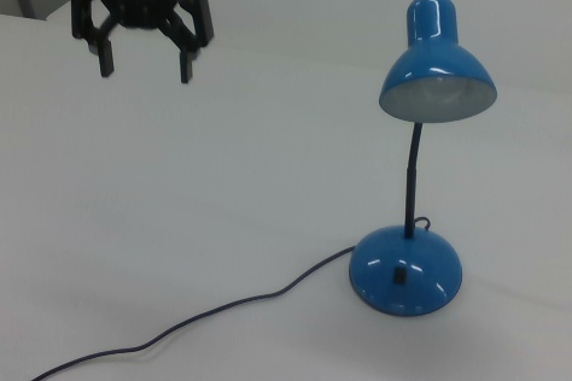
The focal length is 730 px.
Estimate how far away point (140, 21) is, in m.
0.77
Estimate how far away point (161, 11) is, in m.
0.76
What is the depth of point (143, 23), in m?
0.77
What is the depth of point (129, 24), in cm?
77.8
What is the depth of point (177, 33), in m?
0.77
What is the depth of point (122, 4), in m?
0.76
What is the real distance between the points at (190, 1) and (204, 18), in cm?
2.6
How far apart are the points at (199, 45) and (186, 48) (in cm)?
1.6
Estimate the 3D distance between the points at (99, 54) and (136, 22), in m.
0.06
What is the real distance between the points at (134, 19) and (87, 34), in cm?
6.2
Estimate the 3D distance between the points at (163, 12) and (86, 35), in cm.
9.7
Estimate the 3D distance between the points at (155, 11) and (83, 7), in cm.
8.3
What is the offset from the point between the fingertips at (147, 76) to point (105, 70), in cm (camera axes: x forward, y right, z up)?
-0.4, -4.6, 0.7
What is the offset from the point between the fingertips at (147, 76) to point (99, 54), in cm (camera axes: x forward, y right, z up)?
-1.2, -5.1, 2.4
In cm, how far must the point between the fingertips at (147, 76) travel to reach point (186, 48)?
6.8
